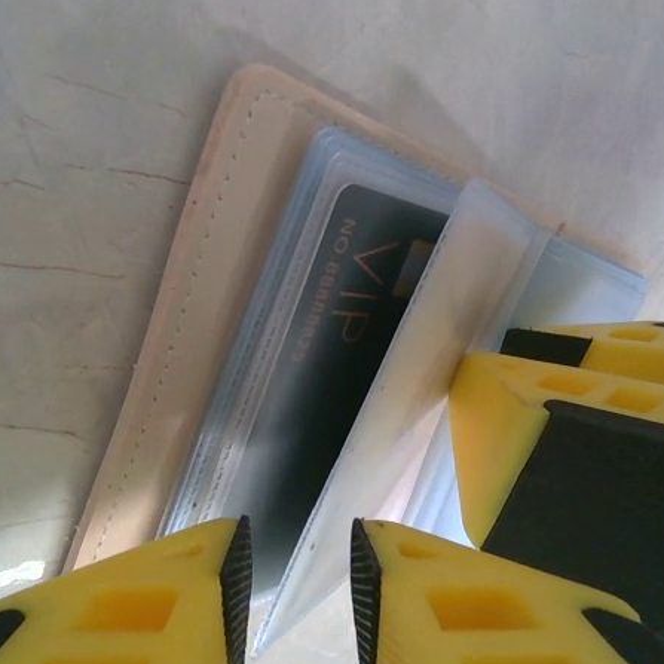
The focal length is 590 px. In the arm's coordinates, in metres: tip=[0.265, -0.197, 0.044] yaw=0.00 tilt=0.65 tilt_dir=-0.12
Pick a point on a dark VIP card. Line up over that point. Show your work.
Dark VIP card: at (343, 357)
Spot straight below the gripper: (235, 478)
Gap right in the picture ≈ 0.025 m
Gap up in the picture ≈ 0.016 m
Picture right, in the arm's axes = (cos(yaw), sin(yaw)) = (cos(0.00), sin(0.00)) = (1.000, 0.000)
Picture up, in the arm's axes = (-sin(yaw), cos(yaw)) = (0.000, 1.000)
Move = gap right × picture right + gap up × picture up = 0.025 × (1.000, 0.000) + 0.016 × (0.000, 1.000) = (0.025, 0.016) m
New position = tip + move = (0.265, -0.197) + (0.025, 0.016) = (0.290, -0.181) m
Length of the move = √(0.025² + 0.016²) = 0.030 m
Already lined up (within 0.02 m)? 0.030 ≥ 0.02, so no
